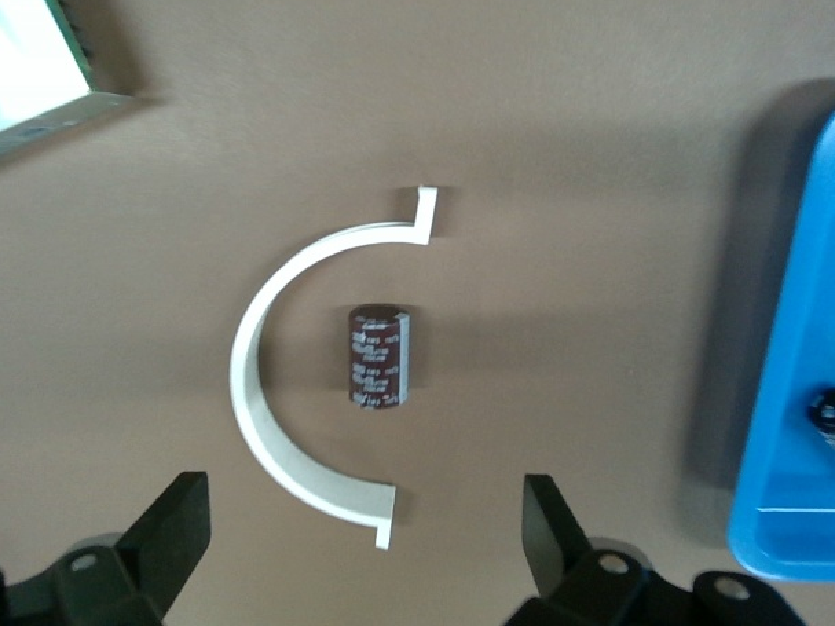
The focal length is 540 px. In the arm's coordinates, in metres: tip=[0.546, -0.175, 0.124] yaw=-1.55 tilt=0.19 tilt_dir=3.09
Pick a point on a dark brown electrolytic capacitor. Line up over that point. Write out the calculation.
Dark brown electrolytic capacitor: pixel (377, 358)
Where the gripper would land: (380, 374)
Gap right in the image ≈ -0.001 m
Gap up in the image ≈ 0.009 m
Image right, in the arm's axes = (cos(yaw), sin(yaw)) = (cos(-1.55), sin(-1.55)) = (0.021, -1.000)
Image up, in the arm's axes = (-sin(yaw), cos(yaw)) = (1.000, 0.021)
Move = gap right × image right + gap up × image up = -0.001 × (0.021, -1.000) + 0.009 × (1.000, 0.021) = (0.009, 0.001) m
New position = tip + move = (0.546, -0.175) + (0.009, 0.001) = (0.555, -0.174) m
Distance to move = √(0.009² + 0.001²) = 0.009 m
Lined up before the move (within 0.02 m)? 0.009 < 0.02, so yes
